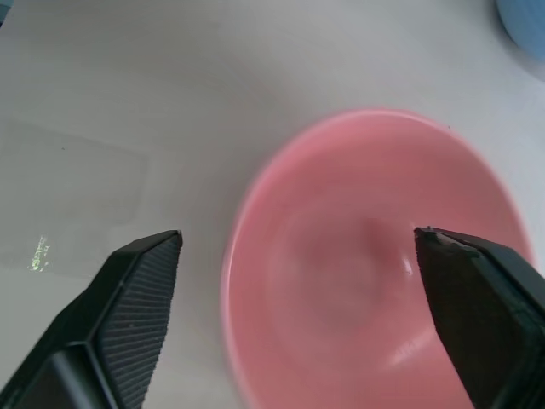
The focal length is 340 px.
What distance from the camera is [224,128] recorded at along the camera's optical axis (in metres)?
0.156

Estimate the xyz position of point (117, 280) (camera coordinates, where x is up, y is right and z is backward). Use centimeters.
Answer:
(-1.5, -3.0, -6.7)

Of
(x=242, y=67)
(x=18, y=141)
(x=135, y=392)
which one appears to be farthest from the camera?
(x=242, y=67)

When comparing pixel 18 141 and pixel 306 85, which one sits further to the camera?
pixel 306 85

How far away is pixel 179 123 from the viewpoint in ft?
0.497

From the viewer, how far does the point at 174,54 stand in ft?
0.510

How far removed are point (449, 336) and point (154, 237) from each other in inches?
3.16

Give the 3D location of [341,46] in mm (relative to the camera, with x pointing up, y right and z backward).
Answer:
(89, 41, -188)

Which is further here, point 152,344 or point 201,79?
point 201,79

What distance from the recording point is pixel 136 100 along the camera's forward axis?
0.484ft

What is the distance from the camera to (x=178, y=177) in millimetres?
147

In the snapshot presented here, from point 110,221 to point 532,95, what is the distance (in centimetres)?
29.2

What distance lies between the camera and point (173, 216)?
0.470 ft

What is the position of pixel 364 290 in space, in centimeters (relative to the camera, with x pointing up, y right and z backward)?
(-4.1, 4.5, -15.8)

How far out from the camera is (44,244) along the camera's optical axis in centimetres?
12.9

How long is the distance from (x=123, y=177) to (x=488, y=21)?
0.264 meters

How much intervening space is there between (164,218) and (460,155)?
0.127m

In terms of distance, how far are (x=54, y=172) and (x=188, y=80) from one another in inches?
2.75

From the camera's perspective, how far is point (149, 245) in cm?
8.1

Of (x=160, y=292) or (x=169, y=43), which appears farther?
(x=169, y=43)

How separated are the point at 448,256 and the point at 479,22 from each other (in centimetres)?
23.0

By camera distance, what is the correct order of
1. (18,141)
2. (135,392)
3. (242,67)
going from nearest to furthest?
(135,392), (18,141), (242,67)

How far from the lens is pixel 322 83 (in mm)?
179
